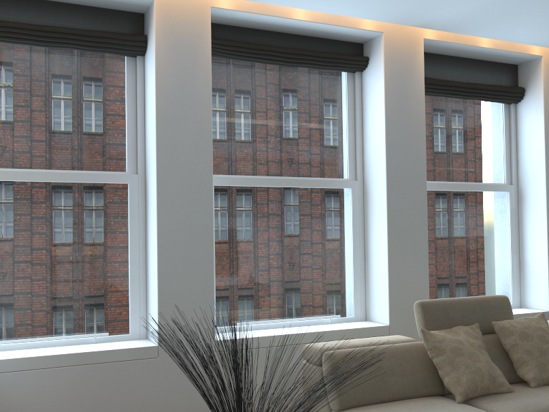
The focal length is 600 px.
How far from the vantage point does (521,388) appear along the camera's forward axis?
383 cm

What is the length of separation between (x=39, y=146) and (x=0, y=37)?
730 mm

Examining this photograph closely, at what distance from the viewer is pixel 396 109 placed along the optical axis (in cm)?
487

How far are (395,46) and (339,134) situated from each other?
0.83 meters

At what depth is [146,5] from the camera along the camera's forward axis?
421 cm

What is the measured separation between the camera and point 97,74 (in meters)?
4.27

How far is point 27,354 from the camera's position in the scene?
3719 millimetres

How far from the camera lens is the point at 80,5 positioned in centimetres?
417

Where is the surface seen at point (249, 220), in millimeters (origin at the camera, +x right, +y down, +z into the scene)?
(-194, 116, 4651)

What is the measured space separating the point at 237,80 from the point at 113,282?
1.81m

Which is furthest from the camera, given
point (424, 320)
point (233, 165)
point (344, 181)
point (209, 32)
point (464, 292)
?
point (464, 292)

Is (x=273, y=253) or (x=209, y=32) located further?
(x=273, y=253)

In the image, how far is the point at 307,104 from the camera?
496cm

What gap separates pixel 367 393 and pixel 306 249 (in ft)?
5.08

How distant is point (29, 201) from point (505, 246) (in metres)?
4.21

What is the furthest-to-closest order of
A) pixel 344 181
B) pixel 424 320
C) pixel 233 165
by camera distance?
pixel 344 181, pixel 233 165, pixel 424 320

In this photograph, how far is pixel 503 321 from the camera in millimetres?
4087

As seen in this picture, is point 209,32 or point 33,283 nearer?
point 33,283

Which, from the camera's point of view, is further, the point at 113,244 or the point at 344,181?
the point at 344,181

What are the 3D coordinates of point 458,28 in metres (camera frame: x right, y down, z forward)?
(1.45, -1.39, 4.78)

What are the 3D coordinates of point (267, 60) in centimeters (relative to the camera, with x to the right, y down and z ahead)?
(-5, -113, 471)

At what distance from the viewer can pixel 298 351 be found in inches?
173

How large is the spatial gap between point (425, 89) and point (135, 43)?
8.30 ft
